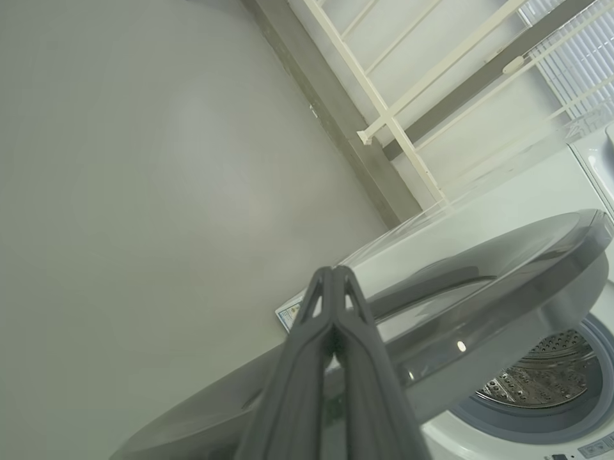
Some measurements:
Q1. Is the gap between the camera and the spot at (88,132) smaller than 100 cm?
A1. Yes.

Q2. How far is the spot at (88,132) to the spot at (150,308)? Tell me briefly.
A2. Best guess: 44.3 cm.

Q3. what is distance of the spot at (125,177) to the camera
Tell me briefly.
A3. Roughly 78.1 cm from the viewpoint.

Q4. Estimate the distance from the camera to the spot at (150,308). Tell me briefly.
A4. I'd say 70.3 cm.

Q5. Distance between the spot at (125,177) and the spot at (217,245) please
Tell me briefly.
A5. Close to 27.9 cm.

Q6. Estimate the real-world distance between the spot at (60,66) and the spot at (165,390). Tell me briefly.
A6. The distance is about 80.0 cm.

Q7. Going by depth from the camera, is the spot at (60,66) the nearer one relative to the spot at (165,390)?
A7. No.

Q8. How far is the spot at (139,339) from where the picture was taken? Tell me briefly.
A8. Approximately 66.3 cm.

